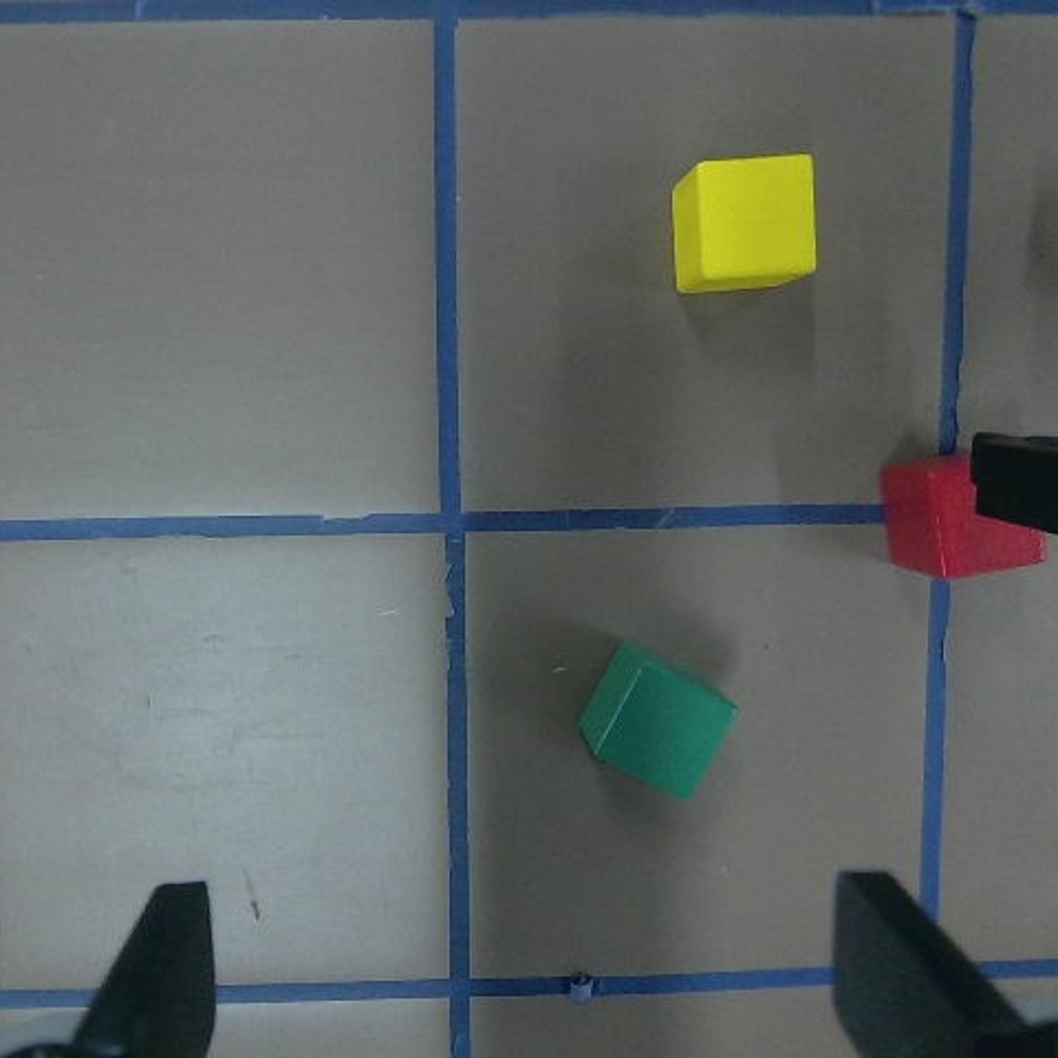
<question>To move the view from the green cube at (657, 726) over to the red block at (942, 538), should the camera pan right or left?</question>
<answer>Right.</answer>
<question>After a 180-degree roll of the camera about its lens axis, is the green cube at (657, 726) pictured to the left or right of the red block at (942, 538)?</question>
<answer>Right.</answer>
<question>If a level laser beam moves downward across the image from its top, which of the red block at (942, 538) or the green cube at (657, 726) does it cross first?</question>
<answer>The red block.</answer>
